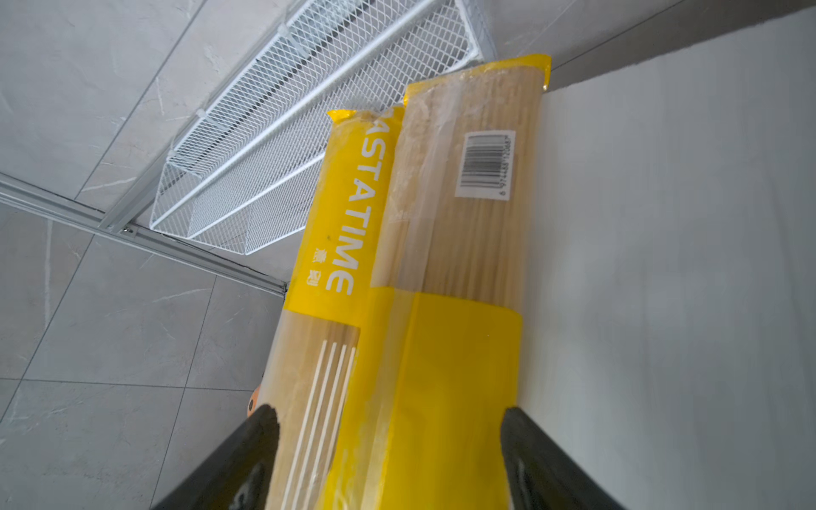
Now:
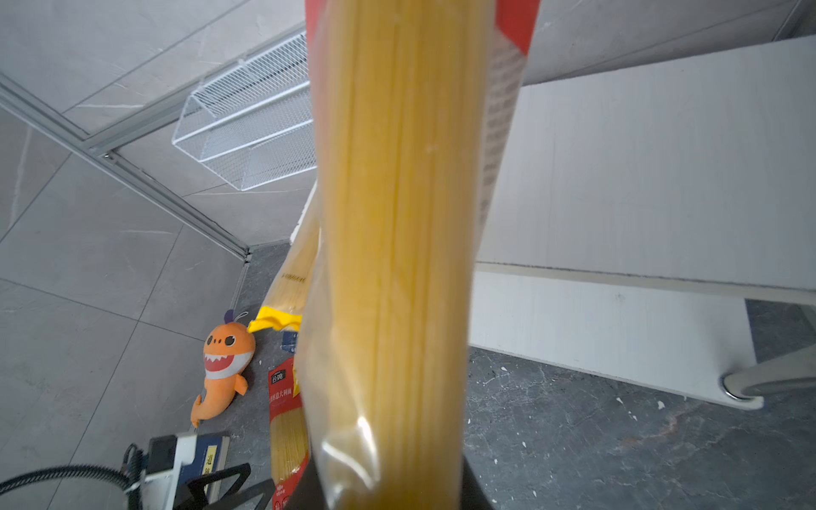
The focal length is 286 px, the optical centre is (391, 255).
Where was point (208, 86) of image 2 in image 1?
[179, 148]
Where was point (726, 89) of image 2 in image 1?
out of view
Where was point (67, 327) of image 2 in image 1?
[116, 411]
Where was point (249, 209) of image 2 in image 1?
[274, 251]
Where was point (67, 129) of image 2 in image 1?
[83, 213]
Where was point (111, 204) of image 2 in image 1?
[141, 276]
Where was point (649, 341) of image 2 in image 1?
out of view
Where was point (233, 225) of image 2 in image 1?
[265, 267]
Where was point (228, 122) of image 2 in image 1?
[211, 184]
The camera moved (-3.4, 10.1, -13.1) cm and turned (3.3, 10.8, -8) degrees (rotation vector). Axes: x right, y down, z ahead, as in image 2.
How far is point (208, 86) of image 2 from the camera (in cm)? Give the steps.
Match in image 1: (179, 148)
Lens distortion: small, but non-square pixels can throw off triangulation
Estimated depth ≈ 46.6 cm
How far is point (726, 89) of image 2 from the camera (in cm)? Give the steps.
Match in image 1: out of view, so can't triangulate
Estimated depth ≈ 21.6 cm
